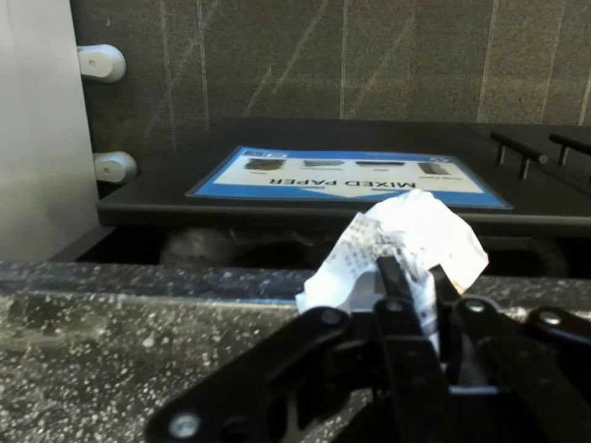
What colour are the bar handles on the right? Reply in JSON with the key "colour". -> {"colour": "black"}
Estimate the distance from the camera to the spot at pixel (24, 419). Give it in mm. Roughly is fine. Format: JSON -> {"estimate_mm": 244}
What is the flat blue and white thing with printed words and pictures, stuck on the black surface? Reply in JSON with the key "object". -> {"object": "label"}
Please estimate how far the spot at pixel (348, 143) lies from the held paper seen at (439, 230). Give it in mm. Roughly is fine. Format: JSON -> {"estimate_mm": 516}
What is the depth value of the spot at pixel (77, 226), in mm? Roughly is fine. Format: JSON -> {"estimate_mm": 1040}
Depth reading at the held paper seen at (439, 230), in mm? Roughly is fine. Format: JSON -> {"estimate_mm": 165}
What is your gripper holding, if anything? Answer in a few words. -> a crumpled piece of white paper
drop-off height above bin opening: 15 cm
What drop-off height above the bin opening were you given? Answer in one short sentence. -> The drop-off height is 15 cm above the bin opening.
